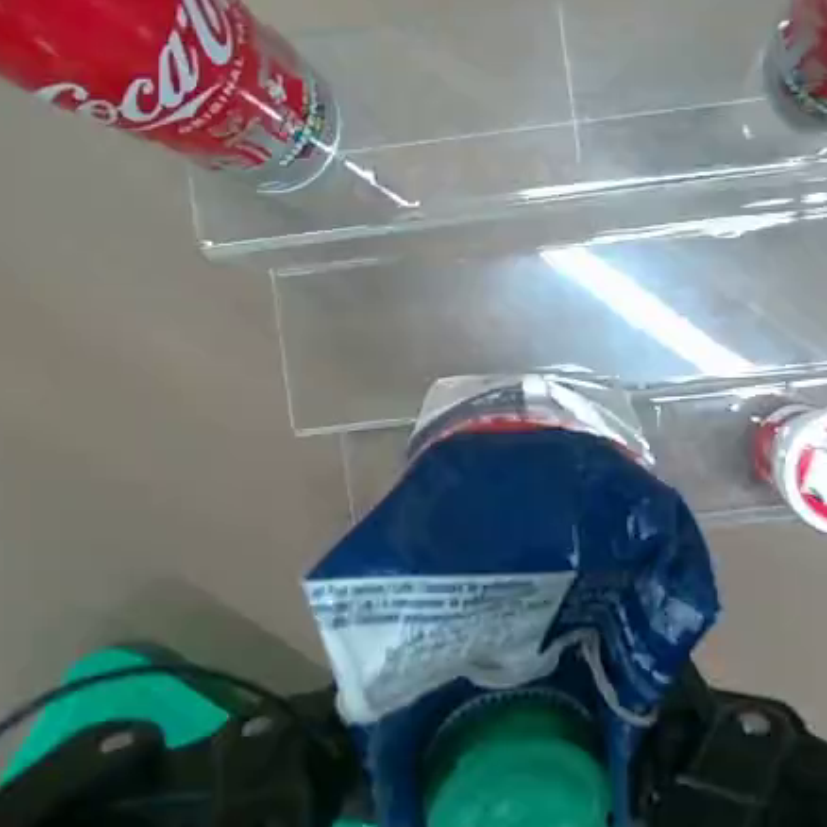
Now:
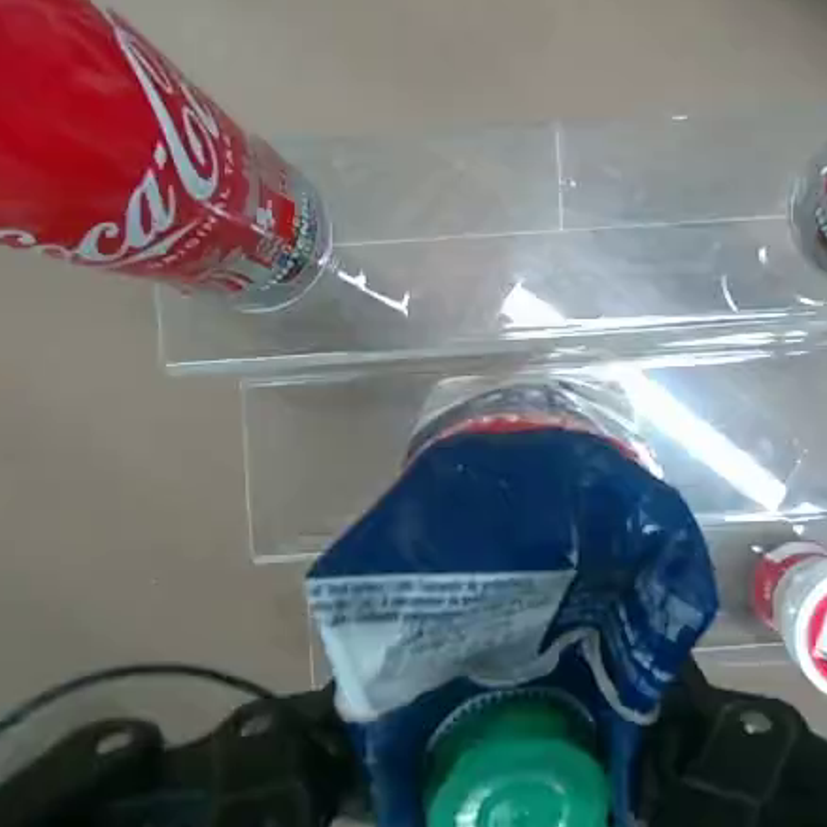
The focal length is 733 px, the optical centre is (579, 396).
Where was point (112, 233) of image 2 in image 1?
[148, 89]
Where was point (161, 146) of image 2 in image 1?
[181, 8]
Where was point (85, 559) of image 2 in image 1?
[148, 455]
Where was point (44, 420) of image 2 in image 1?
[100, 331]
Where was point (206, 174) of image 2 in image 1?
[222, 41]
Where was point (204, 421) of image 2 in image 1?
[242, 325]
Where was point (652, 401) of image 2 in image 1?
[645, 271]
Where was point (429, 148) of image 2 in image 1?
[422, 31]
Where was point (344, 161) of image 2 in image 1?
[346, 49]
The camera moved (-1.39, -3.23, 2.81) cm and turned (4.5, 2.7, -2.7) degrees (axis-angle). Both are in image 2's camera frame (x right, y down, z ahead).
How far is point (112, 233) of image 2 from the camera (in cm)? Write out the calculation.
In image 1: (148, 89)
Lens distortion: small
With the camera's turn undone = (148, 89) rotated by (-4.5, -2.7, 2.7) degrees = (128, 127)
Parallax in y = 127 - 233 = -106 px
Pixels from centre = 127 - 396 = -269 px
Depth = (focal length × move down - pixels from centre × move ahead) / parallax = (733 × (-3.23) - (-269) × 2.81) / (-106) = (-2367.59 - (-755.89)) / (-106) = -1611.7 / (-106) = 15.2 cm
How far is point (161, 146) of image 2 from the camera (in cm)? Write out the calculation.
In image 1: (181, 8)
Lens distortion: small
With the camera's turn undone = (181, 8) rotated by (-4.5, -2.7, 2.7) degrees = (169, 51)
Parallax in y = 51 - 146 = -95 px
Pixels from centre = 51 - 396 = -345 px
Depth = (focal length × move down - pixels from centre × move ahead) / parallax = (733 × (-3.23) - (-345) × 2.81) / (-95) = (-2367.59 - (-969.45)) / (-95) = -1398.14 / (-95) = 14.7 cm
